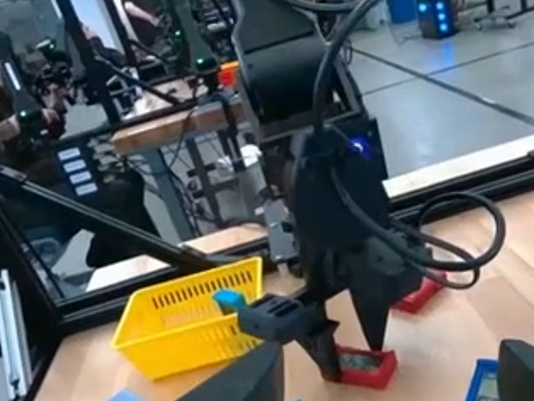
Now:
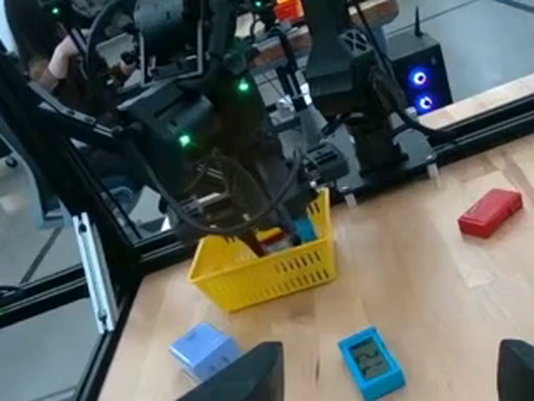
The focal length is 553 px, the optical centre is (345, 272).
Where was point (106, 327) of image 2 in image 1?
[17, 391]
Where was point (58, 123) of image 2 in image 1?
out of view
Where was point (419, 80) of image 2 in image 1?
[356, 150]
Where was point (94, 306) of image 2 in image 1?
[6, 368]
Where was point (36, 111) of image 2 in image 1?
out of view
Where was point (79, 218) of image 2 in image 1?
out of view
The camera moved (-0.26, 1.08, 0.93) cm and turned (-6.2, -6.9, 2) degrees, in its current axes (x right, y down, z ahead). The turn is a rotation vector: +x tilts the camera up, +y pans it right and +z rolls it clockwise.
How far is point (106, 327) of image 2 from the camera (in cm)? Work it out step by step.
In image 1: (17, 391)
Lens distortion: small
With the camera's turn undone = (17, 391) rotated by (6.2, 6.9, -2) degrees = (109, 334)
Parallax in y = 334 − 327 = 7 px, too small to triangulate
Estimated depth ≈ 63.7 cm
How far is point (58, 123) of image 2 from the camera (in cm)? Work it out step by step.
In image 1: out of view, so can't triangulate
Estimated depth ≈ 62.4 cm
